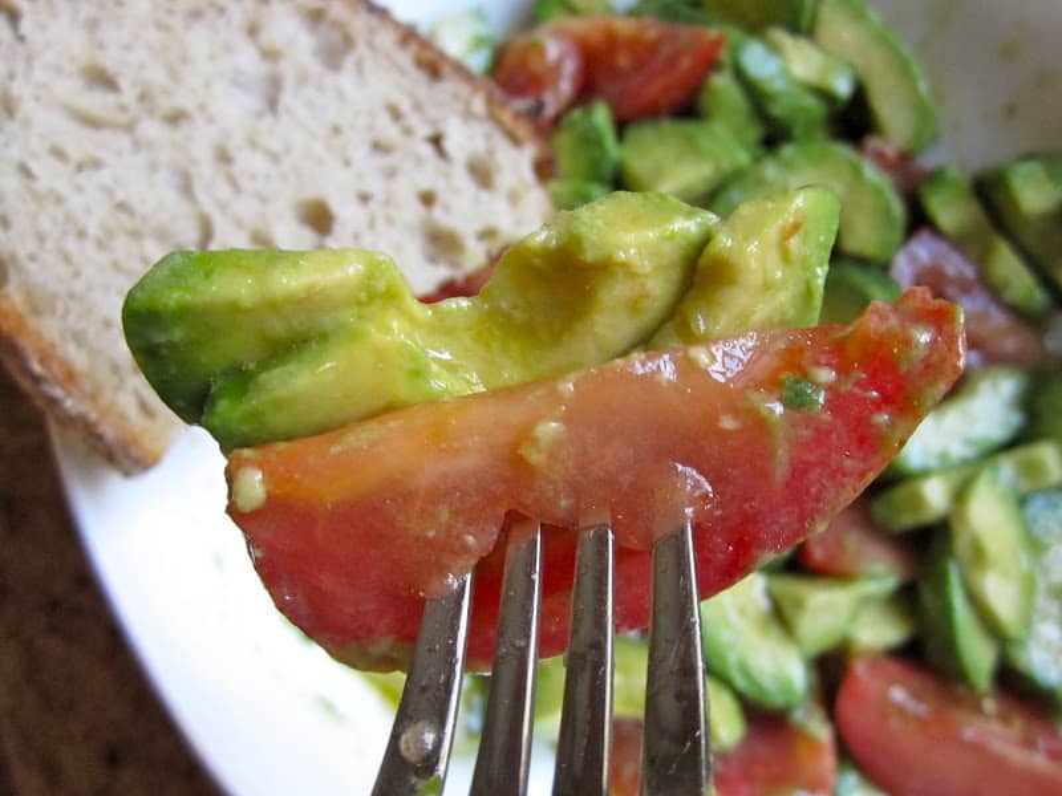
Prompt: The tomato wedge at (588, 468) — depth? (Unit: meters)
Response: Maybe 0.133 meters.

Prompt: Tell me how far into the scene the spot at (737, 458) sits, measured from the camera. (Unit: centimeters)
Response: That's 13.5 centimeters.

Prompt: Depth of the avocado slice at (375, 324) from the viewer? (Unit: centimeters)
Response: Looks like 13.4 centimeters.

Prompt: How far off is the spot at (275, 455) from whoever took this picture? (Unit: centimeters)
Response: Depth: 13.2 centimeters.

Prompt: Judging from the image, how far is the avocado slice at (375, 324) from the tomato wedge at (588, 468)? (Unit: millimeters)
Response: My estimate is 21 millimeters.

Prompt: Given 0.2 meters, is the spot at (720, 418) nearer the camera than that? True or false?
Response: true

